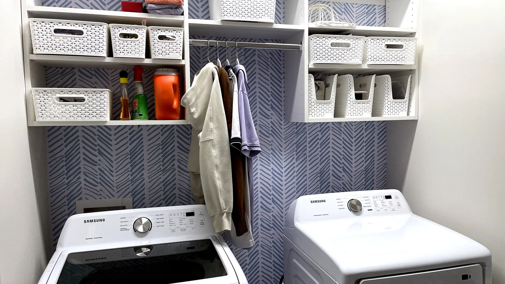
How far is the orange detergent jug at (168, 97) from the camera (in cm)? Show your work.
Opposite edges: (166, 68), (168, 120)
Real size ≈ 24.4 cm
Size in the image = √((168 − 166)² + (120 − 68)²) = 52 px
Focal length ≈ 350 px
Distance = focal length × real size ÷ size in the image = 350 × 24.4 ÷ 52 = 164.2 cm
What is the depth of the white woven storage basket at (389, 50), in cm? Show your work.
Opposite edges: (363, 51), (415, 51)
Real size ≈ 28.2 cm
Size in the image = 415 − 363 = 52 px
Distance = focal length × real size ÷ size in the image = 350 × 28.2 ÷ 52 = 189.8 cm
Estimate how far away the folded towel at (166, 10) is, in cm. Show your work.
Opposite edges: (145, 8), (183, 9)
Real size ≈ 17.5 cm
Size in the image = √((183 − 145)² + (9 − 8)²) = 38 px
Distance = focal length × real size ÷ size in the image = 350 × 17.5 ÷ 38 = 161.2 cm
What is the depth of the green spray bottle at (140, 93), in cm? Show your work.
Opposite edges: (139, 66), (139, 120)
Real size ≈ 26.0 cm
Size in the image = 120 − 66 = 54 px
Distance = focal length × real size ÷ size in the image = 350 × 26.0 ÷ 54 = 168.5 cm
